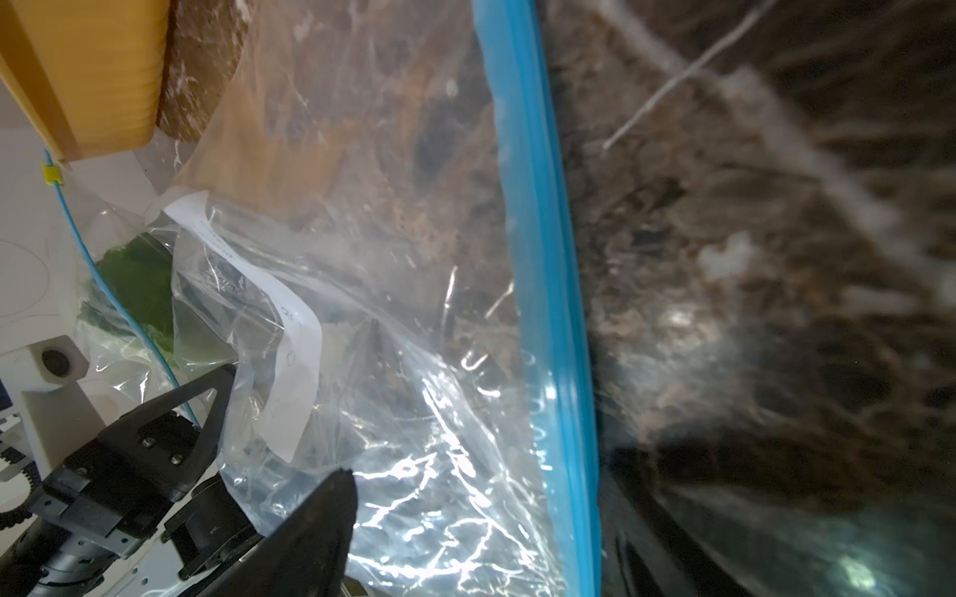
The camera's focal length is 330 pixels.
The lateral and vertical move bringing the gripper in line with the yellow tray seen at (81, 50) is 0.192 m left and 0.115 m up.
The lateral and vertical move bringing the gripper in line with the blue zip strip seen at (562, 320) is 0.020 m right and 0.047 m up.
Along the camera's viewing axis, the yellow tray is 0.160 m out.
The blue zip strip seen at (562, 320) lies ahead of the gripper tips, along the gripper axis, by 0.007 m.
